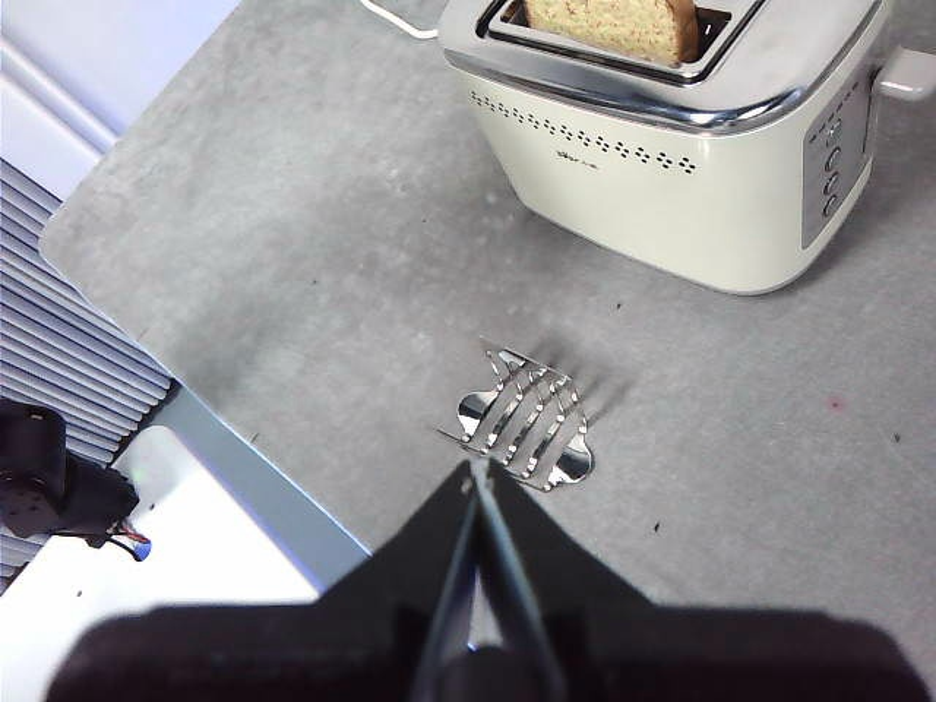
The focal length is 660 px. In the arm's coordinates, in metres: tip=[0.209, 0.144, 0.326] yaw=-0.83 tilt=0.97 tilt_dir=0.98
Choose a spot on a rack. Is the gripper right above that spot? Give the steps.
Rack: pixel (527, 417)
Going straight down, the gripper lands at: (658, 680)
Error right in the image ≈ -0.069 m
Error up in the image ≈ 0.171 m
Image right, in the arm's axes = (cos(yaw), sin(yaw)) = (cos(-0.83), sin(-0.83)) = (0.675, -0.738)
Image up, in the arm's axes = (-sin(yaw), cos(yaw)) = (0.738, 0.675)
Move = error right · image right + error up · image up = -0.069 · (0.675, -0.738) + 0.171 · (0.738, 0.675) = (0.080, 0.166) m
Target = tip + move = (0.209, 0.144) + (0.080, 0.166) = (0.289, 0.310) m
Distance to move = √(0.080² + 0.166²) = 0.184 m
Lined up (within 0.02 m)? 0.184 ≥ 0.02, so no
